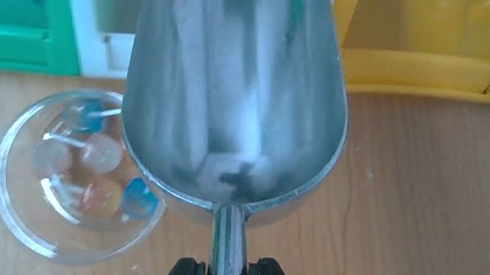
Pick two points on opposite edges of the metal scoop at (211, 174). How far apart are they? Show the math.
Real size ≈ 4.3 cm
Endpoints: (144, 174), (327, 174)
Size in the image = 327 - 144 = 183 px
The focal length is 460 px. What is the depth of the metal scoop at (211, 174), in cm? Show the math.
Distance = focal length * real size / size in the image = 460 * 4.3 / 183 = 10.8 cm
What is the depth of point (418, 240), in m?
0.290
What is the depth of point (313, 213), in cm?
28.4
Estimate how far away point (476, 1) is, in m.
0.284
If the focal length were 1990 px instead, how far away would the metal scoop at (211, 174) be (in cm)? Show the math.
Distance = focal length * real size / size in the image = 1990 * 4.3 / 183 = 46.8 cm
